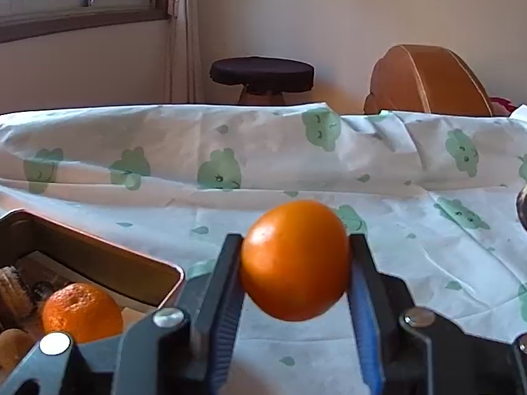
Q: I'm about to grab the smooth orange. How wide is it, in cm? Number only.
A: 3.1
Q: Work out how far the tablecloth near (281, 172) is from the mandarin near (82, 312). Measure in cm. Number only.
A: 25.3
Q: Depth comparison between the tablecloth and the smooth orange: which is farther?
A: tablecloth
